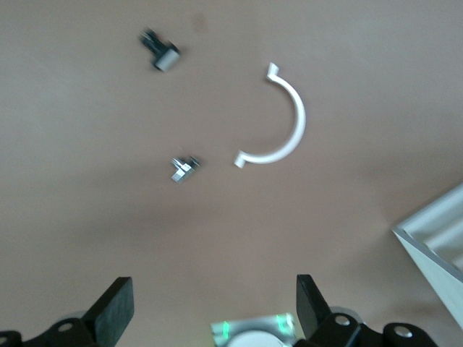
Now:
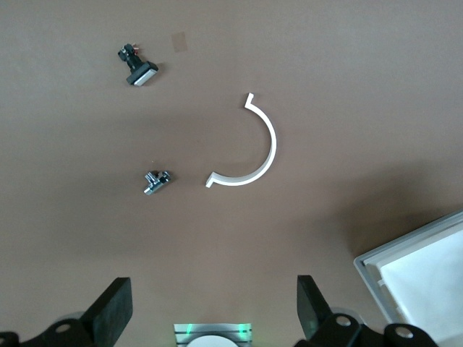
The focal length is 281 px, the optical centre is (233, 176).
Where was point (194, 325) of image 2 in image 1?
[233, 322]
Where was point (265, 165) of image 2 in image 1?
[293, 138]
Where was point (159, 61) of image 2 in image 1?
[180, 44]
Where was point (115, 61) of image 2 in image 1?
[138, 48]
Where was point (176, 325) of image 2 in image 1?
[212, 324]
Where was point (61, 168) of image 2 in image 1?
[87, 163]
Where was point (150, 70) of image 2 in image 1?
[173, 54]
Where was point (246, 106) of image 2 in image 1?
[268, 77]
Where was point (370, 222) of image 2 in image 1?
[405, 187]
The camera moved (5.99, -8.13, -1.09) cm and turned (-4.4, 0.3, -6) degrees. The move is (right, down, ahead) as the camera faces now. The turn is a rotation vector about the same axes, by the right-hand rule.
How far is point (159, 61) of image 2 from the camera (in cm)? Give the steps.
Same point in image 1: (180, 44)
Lens distortion: small
Without the rotation = (180, 44) rotated by (4.4, -0.3, 6) degrees = (192, 11)
Disparity in y = 11 − 61 = -50 px
Pixels from centre = 11 − 176 = -165 px
Depth = (focal length × move down − pixels from centre × move ahead) ÷ disparity = (281 × (-8.13) − (-165) × (-1.09)) ÷ (-50) = (-2284.53 − 179.85) ÷ (-50) = -2464.38 ÷ (-50) = 49.3 cm
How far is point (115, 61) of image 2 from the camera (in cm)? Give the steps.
Same point in image 1: (138, 48)
Lens distortion: small
Without the rotation = (138, 48) rotated by (4.4, -0.3, 6) degrees = (148, 11)
Disparity in y = 11 − 61 = -50 px
Pixels from centre = 11 − 176 = -165 px
Depth = (focal length × move down − pixels from centre × move ahead) ÷ disparity = (281 × (-8.13) − (-165) × (-1.09)) ÷ (-50) = (-2284.53 − 179.85) ÷ (-50) = -2464.38 ÷ (-50) = 49.3 cm
